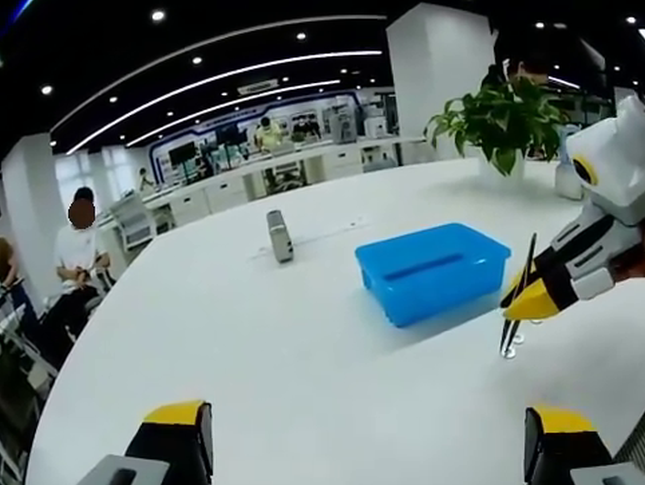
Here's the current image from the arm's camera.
For this photo, is point (x=423, y=260) or point (x=420, y=288) closer to the camera? Answer: Point (x=420, y=288) is closer to the camera.
Taking depth into account, what's the distance between point (x=423, y=260) and point (x=416, y=59) in centimeters? Round it. Answer: Roughly 324 cm.
the camera and point (x=527, y=233) less than 60 cm apart? Answer: Yes.
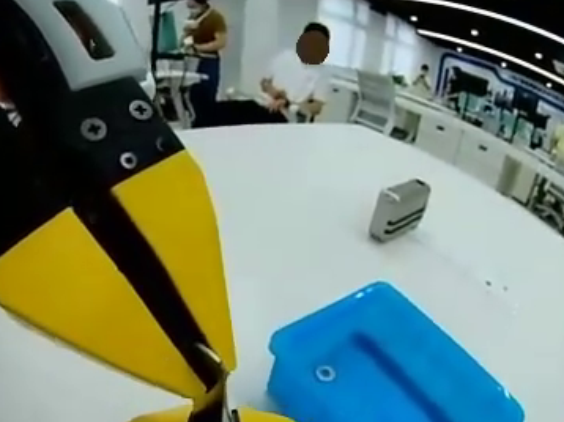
For this photo, is point (x=243, y=287) or point (x=282, y=255) closer to the camera? Answer: Point (x=243, y=287) is closer to the camera.
Taking depth into account, what's the distance between point (x=282, y=255) and point (x=204, y=8) in centimeters? Round it. Answer: Roughly 221 cm.
the camera and point (x=204, y=8) less than 100 cm apart? Answer: No.
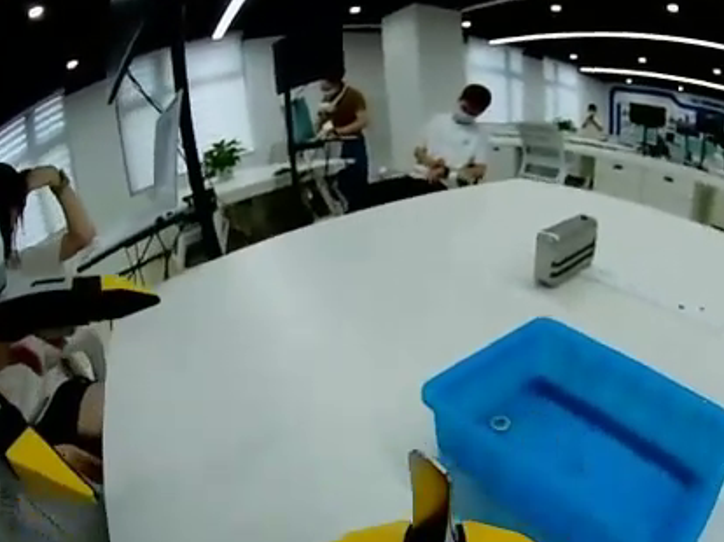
For this photo, is point (x=457, y=298) or point (x=480, y=168) closer to the camera? Answer: Point (x=457, y=298) is closer to the camera.
Taking depth into account, what's the distance between point (x=480, y=168) and point (x=567, y=72) in centimeters? Round it. Answer: Roughly 463 cm.
the camera and point (x=661, y=443) less than 30 cm apart? Answer: Yes.
